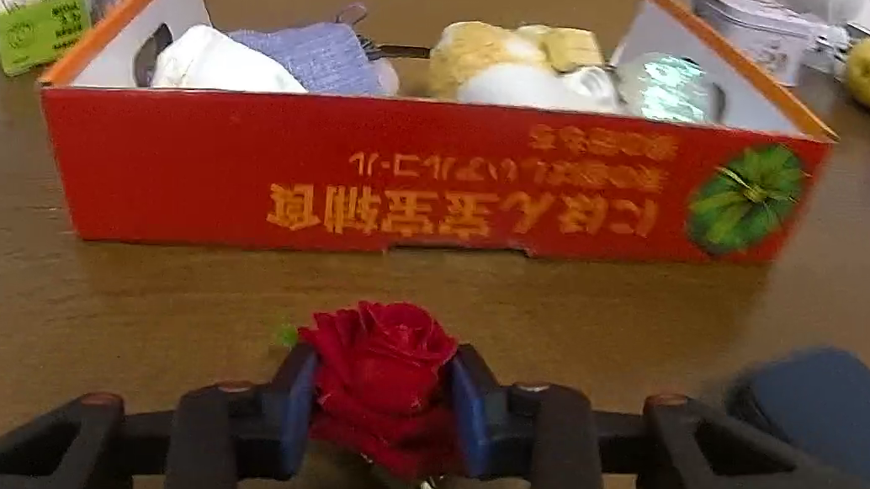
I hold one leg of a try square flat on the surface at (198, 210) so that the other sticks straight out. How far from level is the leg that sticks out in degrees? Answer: 3°
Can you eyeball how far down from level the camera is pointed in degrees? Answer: 38°
